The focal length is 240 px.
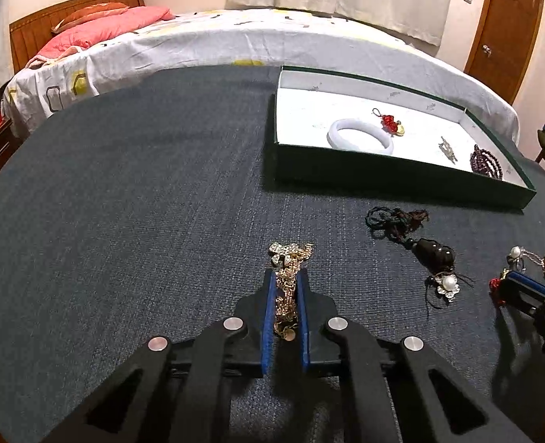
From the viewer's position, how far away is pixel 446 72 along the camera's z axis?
401 millimetres

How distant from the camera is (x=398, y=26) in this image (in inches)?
46.12

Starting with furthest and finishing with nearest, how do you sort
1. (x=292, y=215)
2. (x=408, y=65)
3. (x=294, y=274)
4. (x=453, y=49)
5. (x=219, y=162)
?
(x=453, y=49), (x=408, y=65), (x=219, y=162), (x=292, y=215), (x=294, y=274)

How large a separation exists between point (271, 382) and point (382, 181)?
0.16m

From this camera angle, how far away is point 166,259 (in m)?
0.14

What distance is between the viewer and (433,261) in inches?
5.37

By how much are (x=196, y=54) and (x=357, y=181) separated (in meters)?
0.53

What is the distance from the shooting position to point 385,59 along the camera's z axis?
1.382 feet

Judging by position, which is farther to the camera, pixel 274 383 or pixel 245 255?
pixel 245 255

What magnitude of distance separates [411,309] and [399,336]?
0.02m

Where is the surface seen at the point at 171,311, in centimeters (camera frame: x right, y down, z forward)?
(-5.5, 4.9, 11.8)

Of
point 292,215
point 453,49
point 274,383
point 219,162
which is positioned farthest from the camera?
point 453,49

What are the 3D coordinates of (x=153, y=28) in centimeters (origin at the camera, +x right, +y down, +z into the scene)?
(-53.3, -82.4, 70.6)

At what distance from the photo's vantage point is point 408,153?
0.735ft

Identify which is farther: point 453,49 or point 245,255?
point 453,49

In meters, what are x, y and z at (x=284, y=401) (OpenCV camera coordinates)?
(0.004, 0.086, 0.093)

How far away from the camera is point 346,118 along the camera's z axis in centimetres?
23.9

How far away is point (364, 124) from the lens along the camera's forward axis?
0.24 meters

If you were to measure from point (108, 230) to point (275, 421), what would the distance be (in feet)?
0.52

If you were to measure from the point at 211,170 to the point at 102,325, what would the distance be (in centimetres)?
14.0

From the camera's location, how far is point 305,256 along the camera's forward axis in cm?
14.3

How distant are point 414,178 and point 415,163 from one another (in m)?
0.02

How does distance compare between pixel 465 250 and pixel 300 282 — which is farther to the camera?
pixel 465 250
